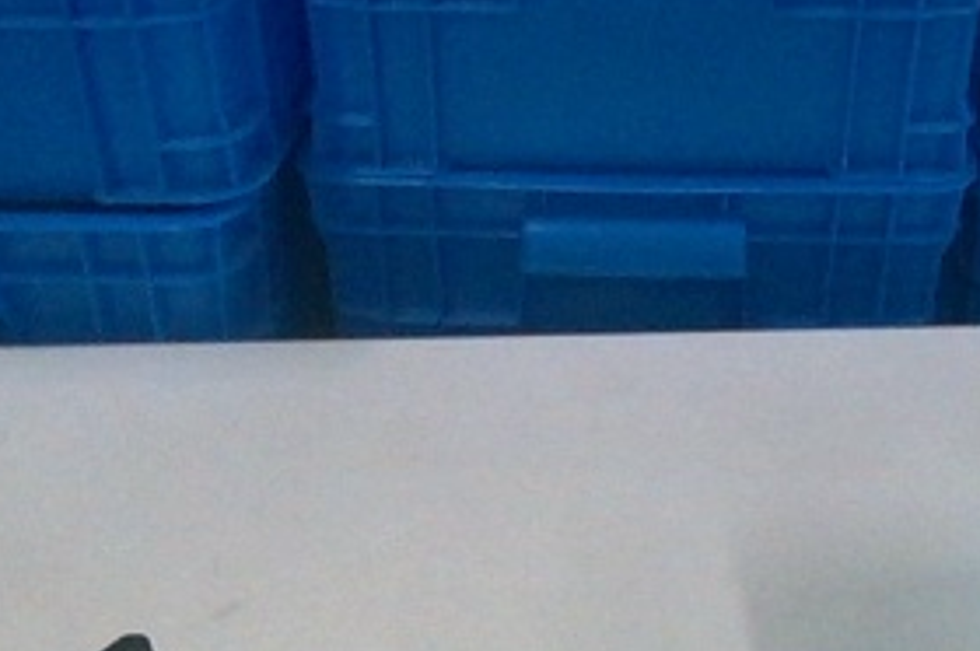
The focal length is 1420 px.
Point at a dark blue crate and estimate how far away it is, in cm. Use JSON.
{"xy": [439, 257], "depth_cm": 67.5}
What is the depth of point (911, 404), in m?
0.58
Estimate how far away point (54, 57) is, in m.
0.57
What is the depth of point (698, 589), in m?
0.49
